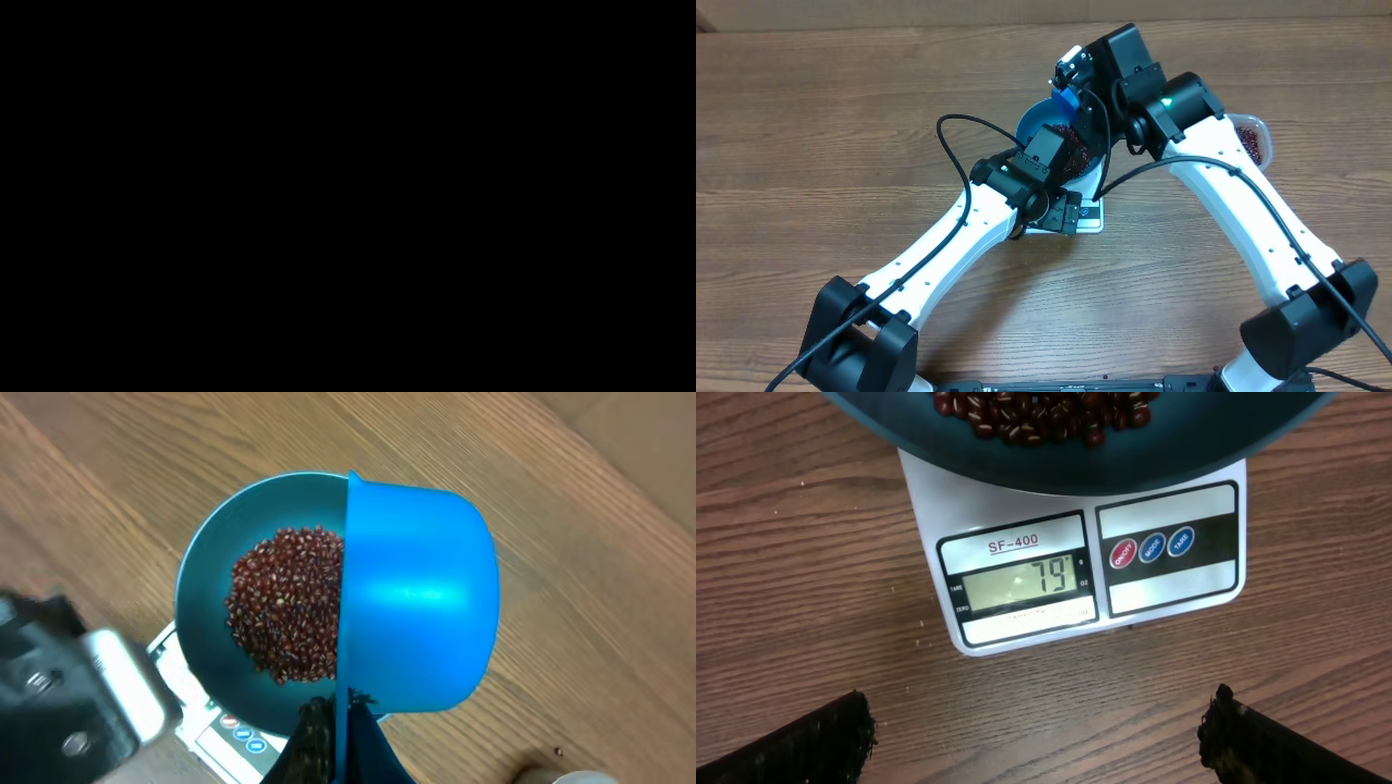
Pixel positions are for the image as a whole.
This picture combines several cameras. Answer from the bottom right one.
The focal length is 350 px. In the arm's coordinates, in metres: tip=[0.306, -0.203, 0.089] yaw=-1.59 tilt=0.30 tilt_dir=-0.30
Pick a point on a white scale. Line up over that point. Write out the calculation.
White scale: pixel (1163, 588)
Spot straight below the gripper: (1029, 628)
Offset right in the picture ~ 0.068 m
Offset up in the picture ~ 0.020 m
Picture right, in the arm's axes = (cos(yaw), sin(yaw)) = (cos(-1.59), sin(-1.59)) = (-0.019, -1.000)
Picture up, in the arm's axes = (-sin(yaw), cos(yaw)) = (1.000, -0.019)
Move = offset right * picture right + offset up * picture up = 0.068 * (-0.019, -1.000) + 0.020 * (1.000, -0.019) = (0.019, -0.068) m
Target = tip + move = (0.306, -0.203) + (0.019, -0.068) = (0.325, -0.271) m
Length of the move = sqrt(0.019**2 + (-0.068)**2) = 0.071 m
Lined up before the move (within 0.02 m)? 0.071 >= 0.02, so no
